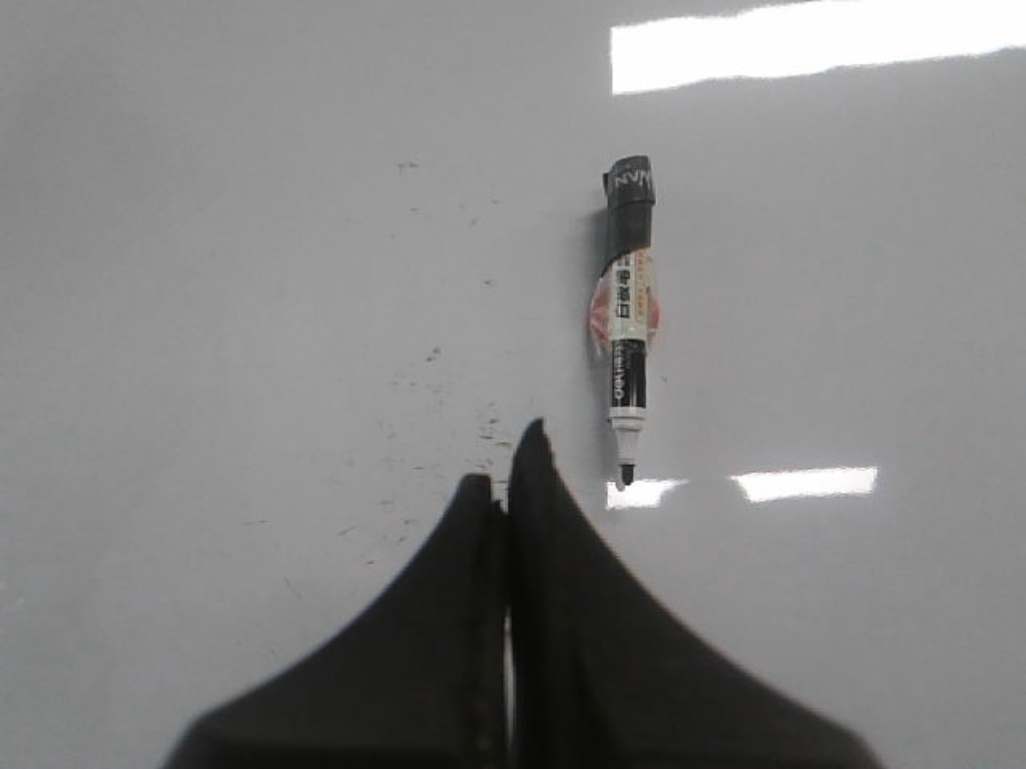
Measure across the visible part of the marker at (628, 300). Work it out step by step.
Physical span ≈ 13.6 cm
Edge pixels: (628, 157), (628, 484)
Span in pixels = 484 − 157 = 327 px
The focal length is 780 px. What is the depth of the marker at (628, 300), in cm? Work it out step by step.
Depth = focal length × physical span / span in pixels = 780 × 13.6 / 327 = 32.4 cm
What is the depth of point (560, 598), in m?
0.083
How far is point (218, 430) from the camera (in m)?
0.343
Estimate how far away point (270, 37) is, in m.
0.391
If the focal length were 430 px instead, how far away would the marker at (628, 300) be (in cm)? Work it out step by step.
Depth = focal length × physical span / span in pixels = 430 × 13.6 / 327 = 17.9 cm
